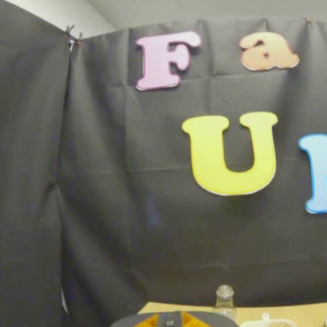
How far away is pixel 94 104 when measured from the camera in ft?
3.608

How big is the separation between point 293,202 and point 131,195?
59.0cm

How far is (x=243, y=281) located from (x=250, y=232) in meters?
0.203

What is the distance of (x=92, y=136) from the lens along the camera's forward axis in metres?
1.053

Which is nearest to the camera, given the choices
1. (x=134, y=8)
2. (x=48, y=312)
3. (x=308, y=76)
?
(x=48, y=312)

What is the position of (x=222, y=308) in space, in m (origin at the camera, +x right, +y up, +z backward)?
(0.129, -0.361, -0.467)

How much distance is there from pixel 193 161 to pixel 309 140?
17.76 inches

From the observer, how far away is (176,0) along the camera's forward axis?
2.394m

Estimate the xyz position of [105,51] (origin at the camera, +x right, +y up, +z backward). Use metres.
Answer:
(-0.298, 0.662, -1.178)

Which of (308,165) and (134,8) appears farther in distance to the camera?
(134,8)

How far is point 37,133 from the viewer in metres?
1.012

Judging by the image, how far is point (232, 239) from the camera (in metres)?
0.814

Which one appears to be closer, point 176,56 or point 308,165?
point 308,165

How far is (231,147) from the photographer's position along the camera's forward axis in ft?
2.962

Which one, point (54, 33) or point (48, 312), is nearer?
point (48, 312)

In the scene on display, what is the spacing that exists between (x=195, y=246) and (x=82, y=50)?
123.3 cm

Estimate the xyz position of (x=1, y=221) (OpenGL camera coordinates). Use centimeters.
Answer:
(-58.5, -22.2, -75.7)

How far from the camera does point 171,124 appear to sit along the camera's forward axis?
975mm

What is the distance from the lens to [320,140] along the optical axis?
82.4cm

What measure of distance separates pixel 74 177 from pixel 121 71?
588mm

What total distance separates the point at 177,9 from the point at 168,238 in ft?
9.676

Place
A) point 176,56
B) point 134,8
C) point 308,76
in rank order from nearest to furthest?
point 308,76, point 176,56, point 134,8

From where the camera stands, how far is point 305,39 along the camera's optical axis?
0.950 m
